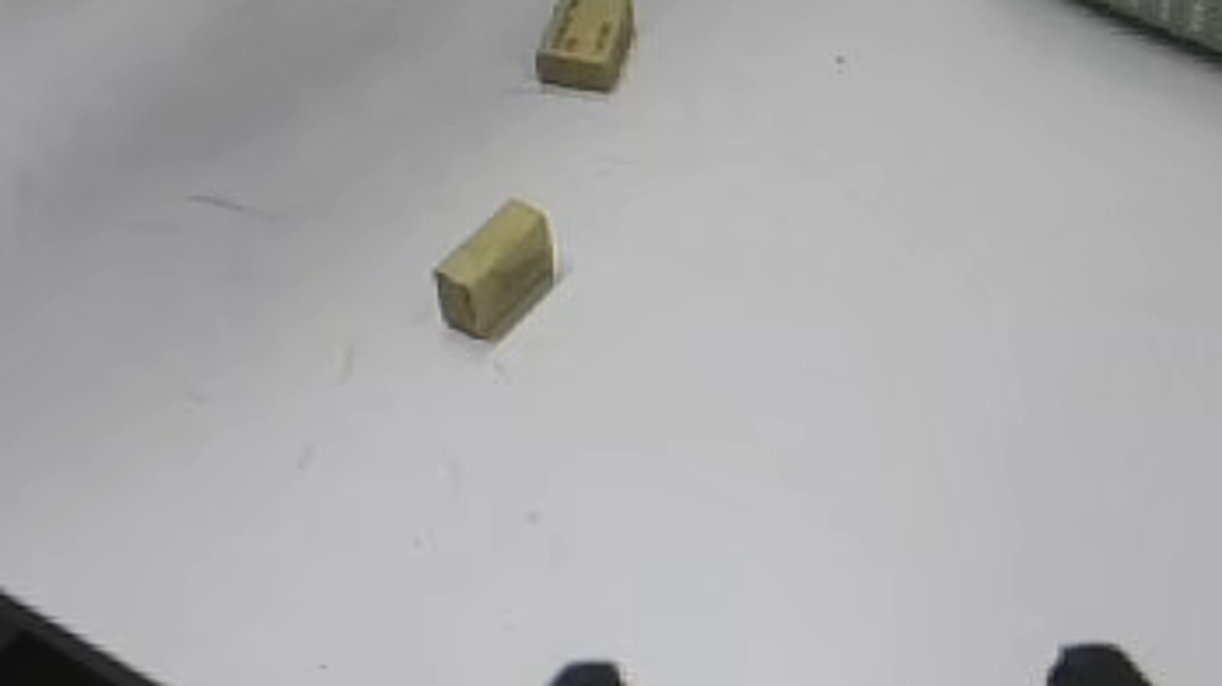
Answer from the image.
<question>Tell me the distance from the viewpoint to the small yellow eraser near (495, 271).
(a) 79.7 cm (b) 43.4 cm</question>
<answer>b</answer>
<question>how long is the thing, the small yellow eraser near (495, 271)
(a) 3.6 cm (b) 2.3 cm</question>
<answer>a</answer>
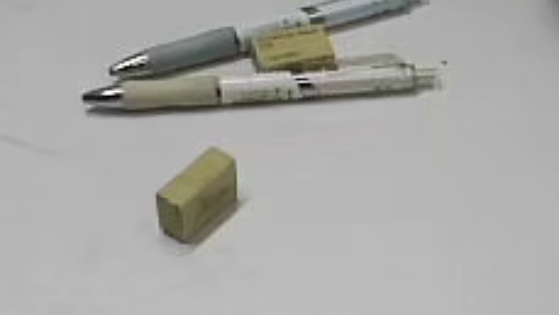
<question>Tell me the distance from the viewpoint to the tan eraser near (198, 196).
(a) 84.3 cm (b) 43.4 cm</question>
<answer>b</answer>
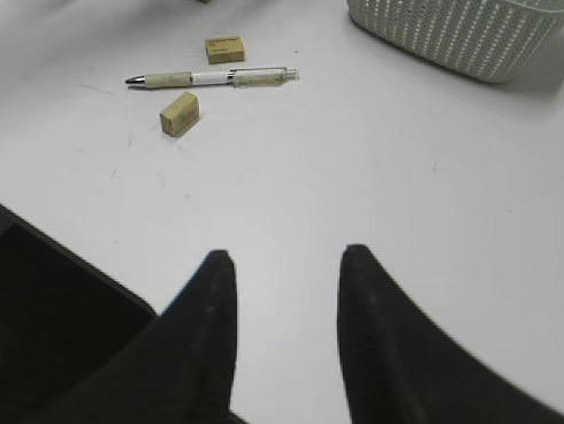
<question>Tell me the distance from the viewpoint to the tan eraser near (180, 115).
(a) 85.5 cm (b) 31.1 cm (c) 61.0 cm (d) 43.5 cm</question>
<answer>d</answer>
